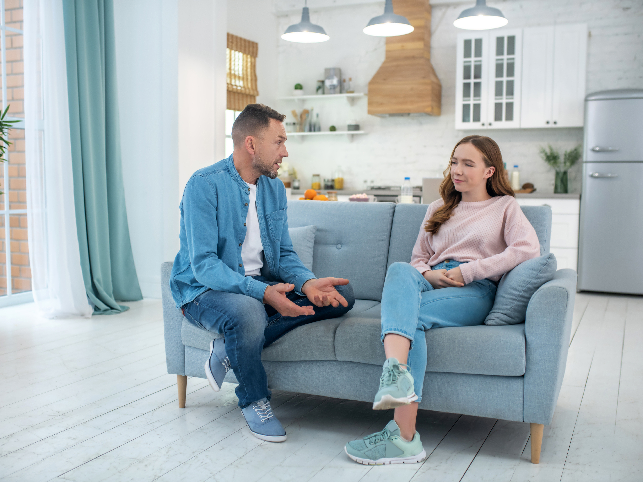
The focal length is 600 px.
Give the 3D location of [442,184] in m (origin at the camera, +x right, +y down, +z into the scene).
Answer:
(0.47, -0.22, 2.38)

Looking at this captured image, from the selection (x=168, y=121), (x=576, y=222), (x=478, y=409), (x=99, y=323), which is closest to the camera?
(x=478, y=409)

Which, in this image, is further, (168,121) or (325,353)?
(168,121)

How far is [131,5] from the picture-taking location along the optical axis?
174 inches

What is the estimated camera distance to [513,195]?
7.63 feet

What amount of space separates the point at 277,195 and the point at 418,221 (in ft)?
2.18

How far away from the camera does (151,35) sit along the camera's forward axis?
4374mm

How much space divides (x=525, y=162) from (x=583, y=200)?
831 mm

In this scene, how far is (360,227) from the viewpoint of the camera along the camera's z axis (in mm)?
2671

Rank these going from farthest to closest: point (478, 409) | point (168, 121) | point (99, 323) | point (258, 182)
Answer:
1. point (168, 121)
2. point (99, 323)
3. point (258, 182)
4. point (478, 409)

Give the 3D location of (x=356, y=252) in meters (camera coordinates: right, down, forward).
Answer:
(0.16, 0.05, 2.65)

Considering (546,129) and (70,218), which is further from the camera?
(546,129)

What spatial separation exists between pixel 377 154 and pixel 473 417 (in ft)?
14.6

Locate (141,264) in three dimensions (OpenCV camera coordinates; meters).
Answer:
(-1.37, 0.18, 4.56)

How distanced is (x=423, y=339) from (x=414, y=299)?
0.41 ft

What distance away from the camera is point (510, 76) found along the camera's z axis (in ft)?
17.9

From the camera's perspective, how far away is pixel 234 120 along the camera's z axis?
564cm

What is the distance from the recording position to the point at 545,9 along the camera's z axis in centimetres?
563

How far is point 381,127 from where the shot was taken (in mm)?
6406

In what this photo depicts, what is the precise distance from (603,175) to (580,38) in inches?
47.9

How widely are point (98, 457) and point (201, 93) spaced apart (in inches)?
128

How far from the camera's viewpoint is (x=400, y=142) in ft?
20.7

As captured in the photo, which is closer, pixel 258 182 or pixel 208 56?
pixel 258 182
